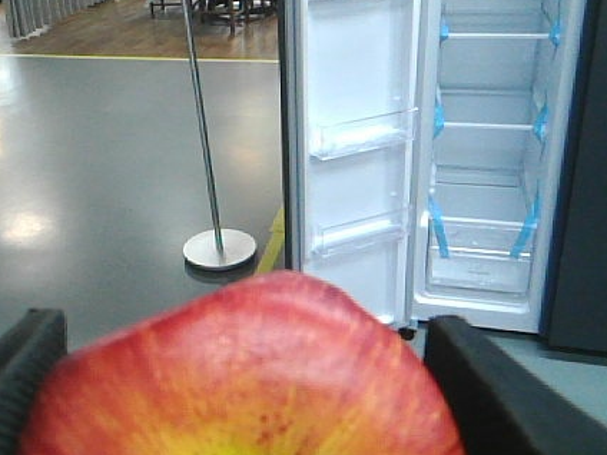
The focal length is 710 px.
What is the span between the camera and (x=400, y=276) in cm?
203.4

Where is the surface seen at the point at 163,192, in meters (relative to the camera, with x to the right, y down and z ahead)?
(-0.623, -0.156, 3.114)

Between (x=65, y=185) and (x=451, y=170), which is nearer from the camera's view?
(x=451, y=170)

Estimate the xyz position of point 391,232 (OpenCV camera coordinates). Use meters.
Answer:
(0.232, 0.012, 1.911)

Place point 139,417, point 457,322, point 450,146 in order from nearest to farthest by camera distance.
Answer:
point 139,417 → point 457,322 → point 450,146

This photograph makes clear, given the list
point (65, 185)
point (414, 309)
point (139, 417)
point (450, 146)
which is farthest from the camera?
point (65, 185)

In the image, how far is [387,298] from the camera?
6.768 ft

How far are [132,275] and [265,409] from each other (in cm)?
248.7

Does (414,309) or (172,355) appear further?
(414,309)

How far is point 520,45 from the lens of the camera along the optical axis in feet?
7.240

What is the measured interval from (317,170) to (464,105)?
0.808 meters

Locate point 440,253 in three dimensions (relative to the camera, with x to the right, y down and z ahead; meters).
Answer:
(0.400, 0.076, 2.135)

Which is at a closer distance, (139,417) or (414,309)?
(139,417)

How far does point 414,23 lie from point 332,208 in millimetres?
490

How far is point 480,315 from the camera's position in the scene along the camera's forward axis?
214.8cm

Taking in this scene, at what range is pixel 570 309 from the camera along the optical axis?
1.995 m

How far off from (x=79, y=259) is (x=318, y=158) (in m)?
1.299

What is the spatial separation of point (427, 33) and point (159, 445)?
5.612 feet

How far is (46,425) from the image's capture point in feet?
0.293

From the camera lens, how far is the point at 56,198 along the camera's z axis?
10.098 ft

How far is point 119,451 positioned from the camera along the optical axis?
0.281 feet

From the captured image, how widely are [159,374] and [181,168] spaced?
3.323 metres

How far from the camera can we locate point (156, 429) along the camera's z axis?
0.285 ft
